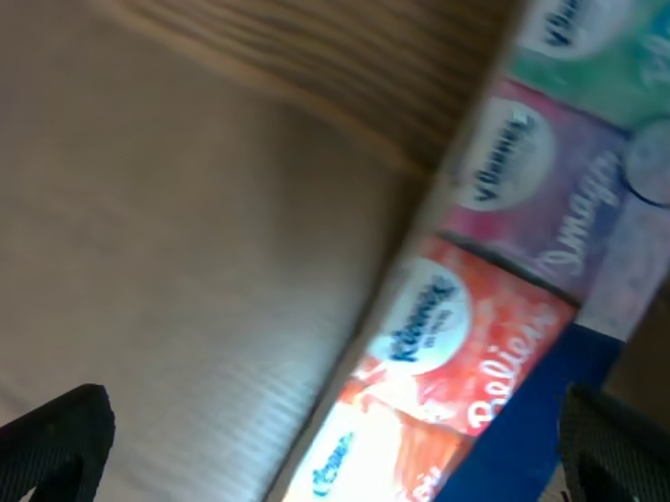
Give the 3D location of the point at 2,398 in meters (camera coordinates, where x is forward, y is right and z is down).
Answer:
(0.213, -0.164, 0.072)

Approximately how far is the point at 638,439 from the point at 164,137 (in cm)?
20.0

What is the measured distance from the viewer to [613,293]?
0.457ft

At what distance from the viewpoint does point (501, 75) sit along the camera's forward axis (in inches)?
5.56

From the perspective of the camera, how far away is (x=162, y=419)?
20.8 cm

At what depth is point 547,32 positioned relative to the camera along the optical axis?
140 mm

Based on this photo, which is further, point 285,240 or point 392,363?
point 285,240

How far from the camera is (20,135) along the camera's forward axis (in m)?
0.209

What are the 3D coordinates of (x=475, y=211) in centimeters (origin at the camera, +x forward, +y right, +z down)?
(14.1, 4.3, -1.2)

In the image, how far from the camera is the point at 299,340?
0.663 ft

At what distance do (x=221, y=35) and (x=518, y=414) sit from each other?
19.2 cm

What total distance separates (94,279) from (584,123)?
0.680ft

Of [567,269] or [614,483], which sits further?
[567,269]

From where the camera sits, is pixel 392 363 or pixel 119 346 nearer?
pixel 392 363

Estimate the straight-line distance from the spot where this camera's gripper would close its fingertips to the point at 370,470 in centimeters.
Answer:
6.5

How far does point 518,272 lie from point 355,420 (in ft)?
0.226

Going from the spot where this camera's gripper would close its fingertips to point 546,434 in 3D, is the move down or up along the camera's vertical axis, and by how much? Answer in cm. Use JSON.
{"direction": "down", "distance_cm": 2.3}

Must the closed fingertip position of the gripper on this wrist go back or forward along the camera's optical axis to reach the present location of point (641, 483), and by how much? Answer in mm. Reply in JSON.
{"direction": "back", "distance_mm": 25}

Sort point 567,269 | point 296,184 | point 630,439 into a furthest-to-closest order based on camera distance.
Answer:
point 296,184
point 567,269
point 630,439

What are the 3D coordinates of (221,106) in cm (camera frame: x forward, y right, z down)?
(20.2, -5.1, -6.5)

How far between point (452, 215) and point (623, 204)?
0.050 meters

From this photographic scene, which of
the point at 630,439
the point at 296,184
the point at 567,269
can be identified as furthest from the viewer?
the point at 296,184

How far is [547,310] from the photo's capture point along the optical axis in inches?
5.52

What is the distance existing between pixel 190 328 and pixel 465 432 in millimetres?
126

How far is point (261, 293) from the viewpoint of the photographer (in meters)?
0.203

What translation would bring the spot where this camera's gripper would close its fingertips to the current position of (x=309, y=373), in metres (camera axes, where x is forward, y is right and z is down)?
(0.107, -0.007, 0.021)

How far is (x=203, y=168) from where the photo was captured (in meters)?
0.203
